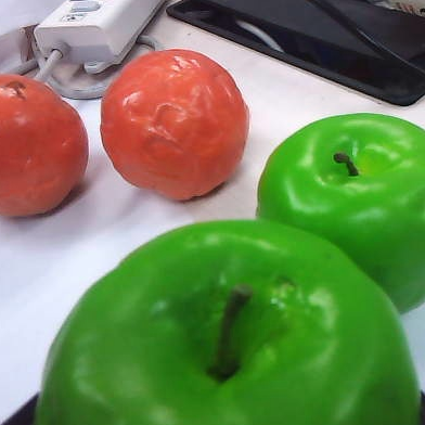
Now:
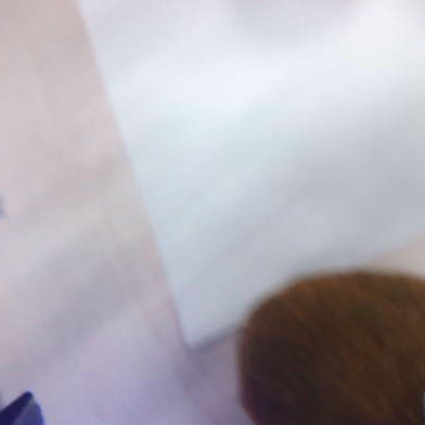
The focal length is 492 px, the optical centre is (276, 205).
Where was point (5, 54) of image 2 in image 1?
out of view
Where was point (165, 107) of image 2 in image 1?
out of view
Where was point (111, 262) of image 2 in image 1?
out of view
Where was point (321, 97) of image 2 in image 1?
out of view
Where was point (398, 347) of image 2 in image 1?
out of view
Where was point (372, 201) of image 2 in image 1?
out of view
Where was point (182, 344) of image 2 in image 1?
out of view
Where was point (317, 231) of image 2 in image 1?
out of view
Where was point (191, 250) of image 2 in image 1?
out of view
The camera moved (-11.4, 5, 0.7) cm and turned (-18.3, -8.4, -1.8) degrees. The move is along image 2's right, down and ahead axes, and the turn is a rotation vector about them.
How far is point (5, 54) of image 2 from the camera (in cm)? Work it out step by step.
Match in image 1: out of view, so can't triangulate
Estimated depth ≈ 31.6 cm
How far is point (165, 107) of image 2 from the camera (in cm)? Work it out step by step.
Match in image 1: out of view, so can't triangulate
Estimated depth ≈ 25.9 cm
